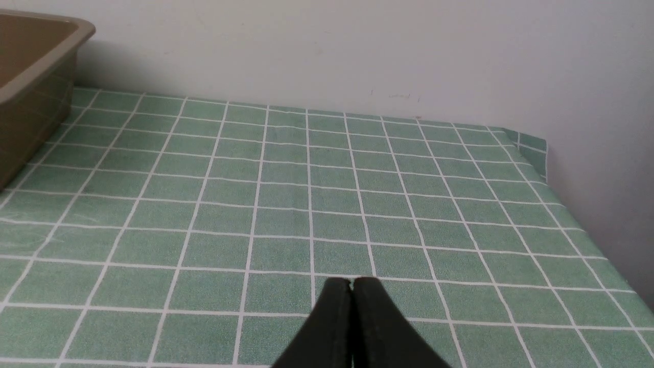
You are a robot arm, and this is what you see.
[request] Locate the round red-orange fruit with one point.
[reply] not found
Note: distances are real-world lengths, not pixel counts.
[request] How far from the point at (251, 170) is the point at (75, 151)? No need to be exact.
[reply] 158 millimeters
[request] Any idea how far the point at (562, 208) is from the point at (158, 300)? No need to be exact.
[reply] 363 millimeters
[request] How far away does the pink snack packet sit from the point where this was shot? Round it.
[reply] no pink snack packet visible
